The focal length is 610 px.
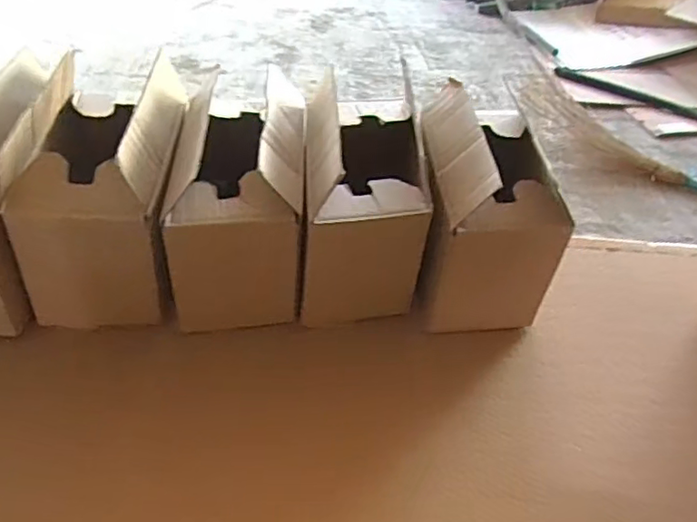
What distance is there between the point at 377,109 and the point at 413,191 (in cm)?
16.1

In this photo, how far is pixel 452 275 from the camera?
2.138ft

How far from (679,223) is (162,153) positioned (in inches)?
91.62

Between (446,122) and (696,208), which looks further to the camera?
(696,208)

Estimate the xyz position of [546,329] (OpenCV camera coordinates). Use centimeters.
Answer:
(23.4, 8.1, 72.3)

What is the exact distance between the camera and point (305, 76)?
9.101 ft

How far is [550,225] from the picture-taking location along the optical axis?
63.2 centimetres

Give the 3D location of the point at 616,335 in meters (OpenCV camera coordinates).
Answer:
(0.324, 0.090, 0.739)

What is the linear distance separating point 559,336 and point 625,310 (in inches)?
4.45

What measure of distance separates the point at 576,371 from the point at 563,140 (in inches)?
79.27

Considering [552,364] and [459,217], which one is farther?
[552,364]

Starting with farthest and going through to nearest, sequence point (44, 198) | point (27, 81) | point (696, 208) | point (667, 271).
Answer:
point (696, 208)
point (667, 271)
point (27, 81)
point (44, 198)

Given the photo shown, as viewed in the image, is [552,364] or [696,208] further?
[696,208]

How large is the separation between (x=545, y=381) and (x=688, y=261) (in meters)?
0.338

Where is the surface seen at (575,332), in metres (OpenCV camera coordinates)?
(0.271, 0.085, 0.730)

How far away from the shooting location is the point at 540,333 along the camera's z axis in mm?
721

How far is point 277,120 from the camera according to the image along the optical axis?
648 mm

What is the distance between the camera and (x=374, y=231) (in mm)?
626

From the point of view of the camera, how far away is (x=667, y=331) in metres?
0.759

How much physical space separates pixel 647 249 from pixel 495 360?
0.328 meters

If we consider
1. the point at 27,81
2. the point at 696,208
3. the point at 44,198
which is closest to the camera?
the point at 44,198

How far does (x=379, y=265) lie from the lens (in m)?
0.667

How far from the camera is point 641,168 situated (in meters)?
2.469
